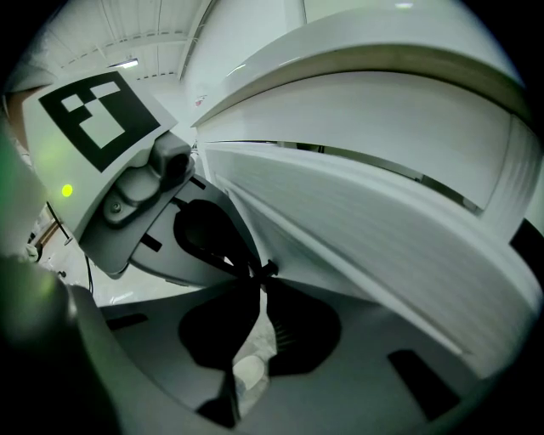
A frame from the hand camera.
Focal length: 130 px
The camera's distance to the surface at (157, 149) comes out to 61 mm.
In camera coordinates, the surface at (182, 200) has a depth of 90 mm.
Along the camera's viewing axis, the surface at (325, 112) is 116 mm out.
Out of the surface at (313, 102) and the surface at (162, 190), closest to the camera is the surface at (162, 190).
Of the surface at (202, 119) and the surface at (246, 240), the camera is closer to the surface at (246, 240).
